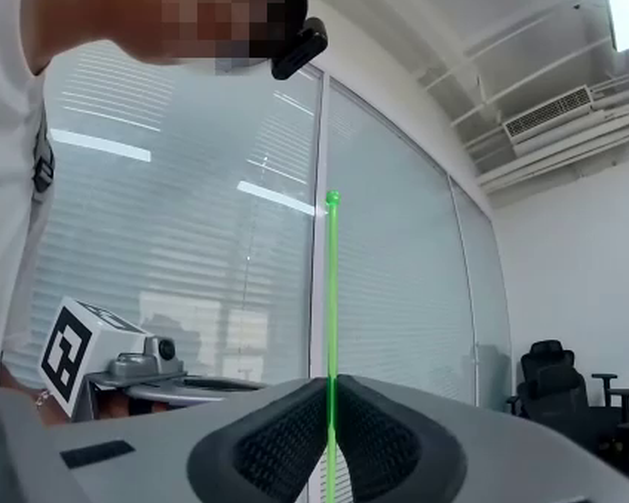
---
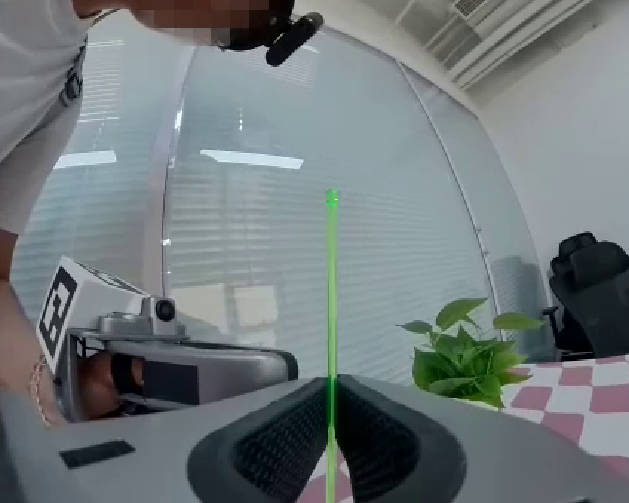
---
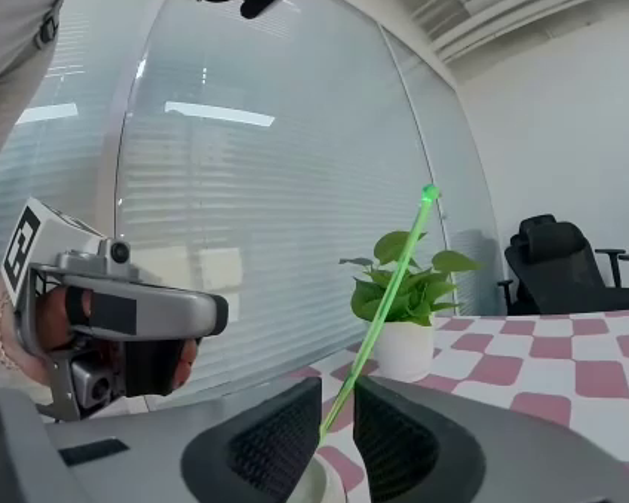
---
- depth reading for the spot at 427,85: 4 feet.
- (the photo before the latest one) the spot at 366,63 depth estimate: 3 feet.
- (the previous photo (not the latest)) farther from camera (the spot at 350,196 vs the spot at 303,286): The spot at 350,196.
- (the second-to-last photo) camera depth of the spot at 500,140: 5 feet.
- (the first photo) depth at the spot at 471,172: 6 feet.
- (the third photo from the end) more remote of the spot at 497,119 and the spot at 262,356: The spot at 497,119.
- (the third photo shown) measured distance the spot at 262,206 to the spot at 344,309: 1 foot.
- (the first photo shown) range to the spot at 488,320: 4 feet.
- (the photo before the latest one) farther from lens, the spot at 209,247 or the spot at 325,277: The spot at 325,277.
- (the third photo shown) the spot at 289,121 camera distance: 2 feet.
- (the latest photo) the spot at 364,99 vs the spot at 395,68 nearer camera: The spot at 364,99.
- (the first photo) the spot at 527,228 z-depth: 6 feet.
